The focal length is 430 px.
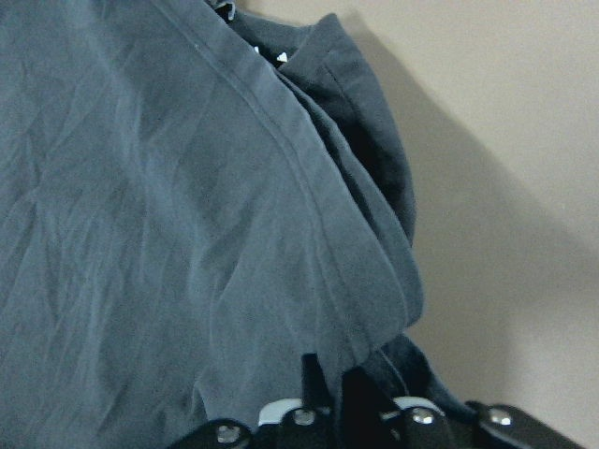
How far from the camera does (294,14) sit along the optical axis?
256mm

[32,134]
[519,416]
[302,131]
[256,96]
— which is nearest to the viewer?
[519,416]

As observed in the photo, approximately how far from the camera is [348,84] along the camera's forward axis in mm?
208

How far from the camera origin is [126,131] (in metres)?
0.253

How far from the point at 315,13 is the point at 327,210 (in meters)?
0.145

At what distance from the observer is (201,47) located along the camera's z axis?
9.64 inches

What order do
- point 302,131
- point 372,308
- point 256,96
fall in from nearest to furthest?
point 372,308, point 302,131, point 256,96

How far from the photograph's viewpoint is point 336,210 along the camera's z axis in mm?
160

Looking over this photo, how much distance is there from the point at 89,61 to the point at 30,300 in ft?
0.500

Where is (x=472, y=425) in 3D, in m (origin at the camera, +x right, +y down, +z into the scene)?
(0.042, 0.050, 0.106)

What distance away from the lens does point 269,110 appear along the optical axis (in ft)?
0.704

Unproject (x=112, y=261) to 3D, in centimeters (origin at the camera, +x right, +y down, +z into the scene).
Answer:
(-10.6, 2.2, 24.3)

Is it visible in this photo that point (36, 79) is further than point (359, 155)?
Yes

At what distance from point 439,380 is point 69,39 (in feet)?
0.978

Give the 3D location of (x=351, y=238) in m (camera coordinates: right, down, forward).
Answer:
(0.018, 0.005, 0.151)

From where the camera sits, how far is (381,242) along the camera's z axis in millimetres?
156

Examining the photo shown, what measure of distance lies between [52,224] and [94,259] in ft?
0.131

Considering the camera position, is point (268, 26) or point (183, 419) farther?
point (268, 26)

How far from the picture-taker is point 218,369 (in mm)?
209

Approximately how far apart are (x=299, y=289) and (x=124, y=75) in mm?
175

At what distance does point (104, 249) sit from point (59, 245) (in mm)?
34

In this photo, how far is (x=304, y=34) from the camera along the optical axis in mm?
229

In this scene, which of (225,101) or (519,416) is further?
(225,101)
